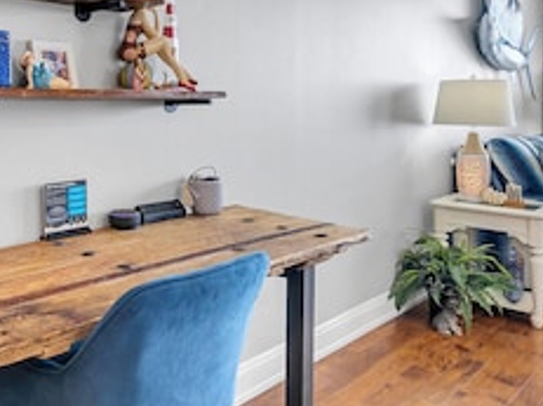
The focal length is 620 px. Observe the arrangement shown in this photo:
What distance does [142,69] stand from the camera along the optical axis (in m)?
1.80

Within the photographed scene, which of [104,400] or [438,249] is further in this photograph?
[438,249]

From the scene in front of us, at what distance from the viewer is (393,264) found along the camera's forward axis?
11.4 ft

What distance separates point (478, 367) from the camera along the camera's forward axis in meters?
2.95

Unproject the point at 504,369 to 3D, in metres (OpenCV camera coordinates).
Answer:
(0.94, 0.70, 2.94)

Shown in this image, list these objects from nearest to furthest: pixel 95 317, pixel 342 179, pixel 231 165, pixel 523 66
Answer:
pixel 95 317 → pixel 231 165 → pixel 342 179 → pixel 523 66

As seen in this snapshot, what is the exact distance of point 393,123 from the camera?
338cm

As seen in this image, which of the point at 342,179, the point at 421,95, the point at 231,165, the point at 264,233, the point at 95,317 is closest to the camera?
the point at 95,317

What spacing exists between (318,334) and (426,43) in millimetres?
1800

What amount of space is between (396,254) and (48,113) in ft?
7.52

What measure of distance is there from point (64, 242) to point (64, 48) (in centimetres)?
54

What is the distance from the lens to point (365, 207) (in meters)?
3.16

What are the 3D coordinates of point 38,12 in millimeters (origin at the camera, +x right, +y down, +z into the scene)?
(-635, -519, 1560)

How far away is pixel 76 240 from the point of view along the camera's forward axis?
1.64 metres

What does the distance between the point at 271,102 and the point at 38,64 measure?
116 centimetres

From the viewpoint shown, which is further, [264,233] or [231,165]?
[231,165]

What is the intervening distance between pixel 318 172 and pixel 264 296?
24.7 inches

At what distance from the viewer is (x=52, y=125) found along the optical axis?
1.64m

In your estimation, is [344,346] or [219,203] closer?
[219,203]

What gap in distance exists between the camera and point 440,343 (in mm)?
3198

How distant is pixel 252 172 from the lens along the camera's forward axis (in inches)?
95.4

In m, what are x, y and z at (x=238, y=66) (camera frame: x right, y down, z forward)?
(-0.14, -0.51, 2.31)

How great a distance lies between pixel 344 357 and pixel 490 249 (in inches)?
46.7
